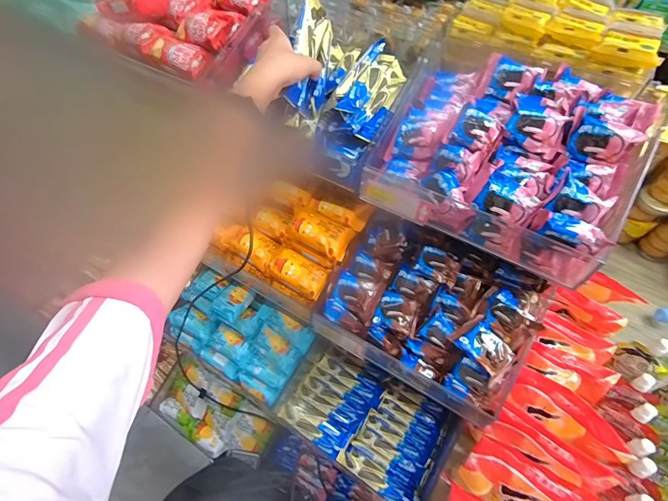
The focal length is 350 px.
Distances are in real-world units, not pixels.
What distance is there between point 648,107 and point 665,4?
6.044 feet

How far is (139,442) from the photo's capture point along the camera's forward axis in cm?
124.7

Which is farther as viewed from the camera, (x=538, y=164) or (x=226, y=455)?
(x=226, y=455)

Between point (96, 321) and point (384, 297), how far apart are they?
37.3 centimetres

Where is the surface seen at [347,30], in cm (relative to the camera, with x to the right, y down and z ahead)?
(2.8, -45.0, 71.7)

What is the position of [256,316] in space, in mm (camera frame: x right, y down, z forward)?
(-153, 131, 693)

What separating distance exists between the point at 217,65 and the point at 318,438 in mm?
682

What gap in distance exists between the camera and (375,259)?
1.806 feet

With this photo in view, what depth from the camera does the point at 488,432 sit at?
1.709 ft

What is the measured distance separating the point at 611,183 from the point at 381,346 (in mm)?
361

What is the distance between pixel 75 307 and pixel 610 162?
1.819ft

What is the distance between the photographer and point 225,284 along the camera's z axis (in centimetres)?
70.5

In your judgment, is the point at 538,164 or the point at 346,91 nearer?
the point at 538,164

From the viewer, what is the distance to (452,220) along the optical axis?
457mm

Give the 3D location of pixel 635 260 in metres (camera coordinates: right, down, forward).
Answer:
(0.754, 0.025, 0.878)

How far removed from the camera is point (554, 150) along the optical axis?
1.417ft

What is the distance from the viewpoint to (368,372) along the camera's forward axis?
0.734 m

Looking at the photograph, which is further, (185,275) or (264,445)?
(264,445)

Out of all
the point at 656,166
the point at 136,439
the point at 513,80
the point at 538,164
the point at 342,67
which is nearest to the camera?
the point at 538,164

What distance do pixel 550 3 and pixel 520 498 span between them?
726mm

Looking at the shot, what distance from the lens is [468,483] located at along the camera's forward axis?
0.498m

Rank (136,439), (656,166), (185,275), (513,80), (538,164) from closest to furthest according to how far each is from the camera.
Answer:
(185,275) < (538,164) < (513,80) < (656,166) < (136,439)

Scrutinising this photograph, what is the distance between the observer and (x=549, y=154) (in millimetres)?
435
